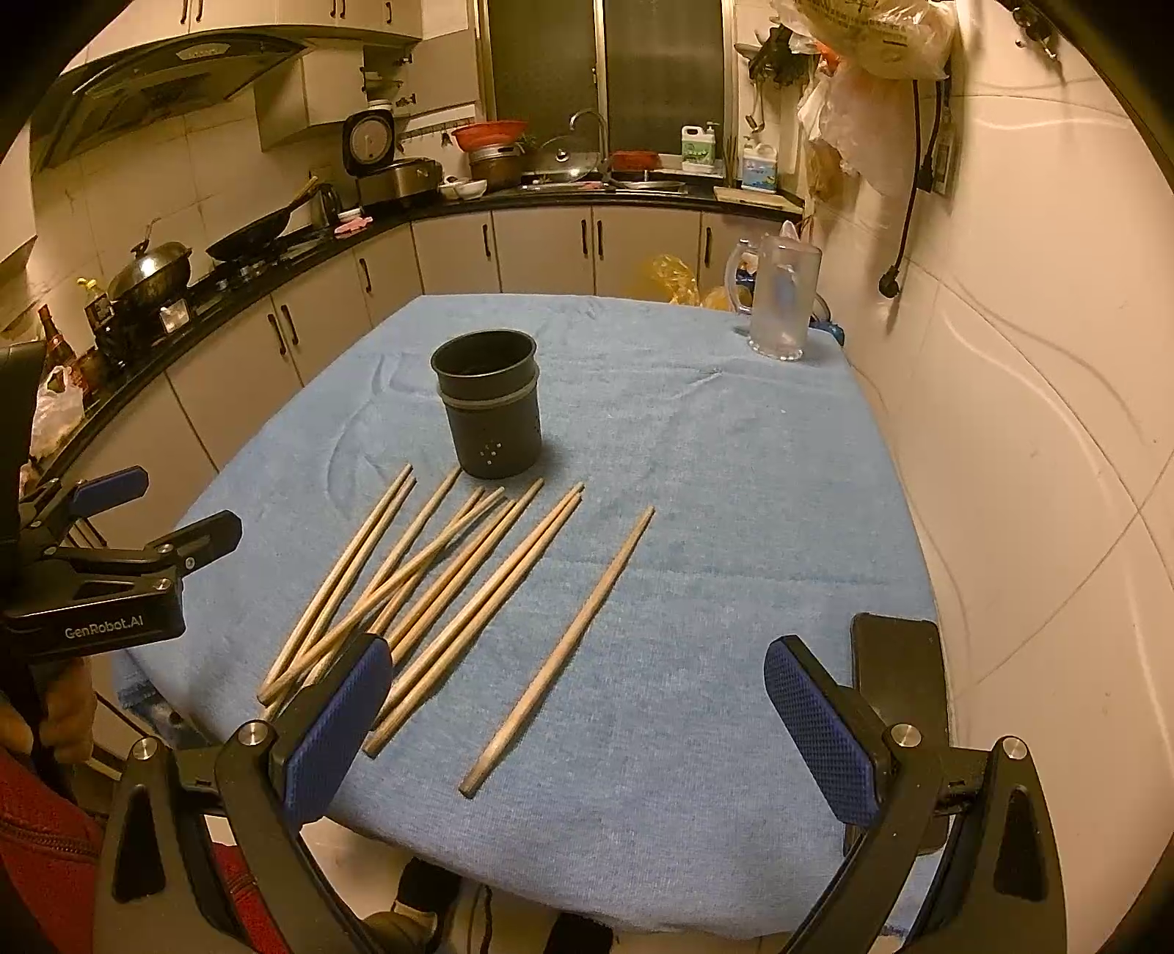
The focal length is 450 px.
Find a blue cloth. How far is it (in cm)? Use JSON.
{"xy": [658, 800], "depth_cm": 19.5}
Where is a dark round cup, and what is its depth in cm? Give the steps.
Pixel: (470, 362)
Edges: (445, 409), (537, 399)
Apparent span = sqrt((537 - 445)**2 + (409 - 399)**2) = 93 px
True span ~ 7.0 cm
Depth = focal length * true span / apparent span = 450 * 7.0 / 93 = 33.9 cm
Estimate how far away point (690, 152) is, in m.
1.425
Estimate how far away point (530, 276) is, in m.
1.500
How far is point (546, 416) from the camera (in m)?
0.426
